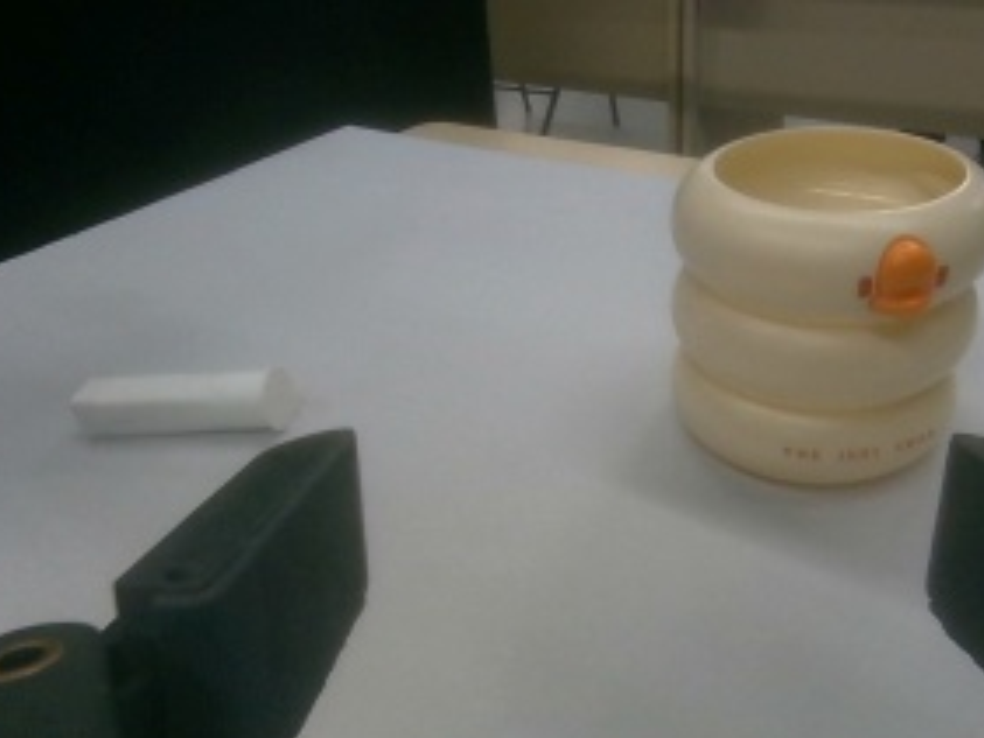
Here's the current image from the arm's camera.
Teleop here, how wide is the tube so I can set the jaws?
=> 1.0 inches
how long is the tube actually, not in the image
(1) 3.7 inches (2) 2.2 inches (3) 1.3 inches (4) 6.3 inches
=> 1
Distance between the holder near (x=831, y=306) and the orange knob near (x=901, y=274) please
(1) 0.8 inches (2) 1.4 inches
=> 1
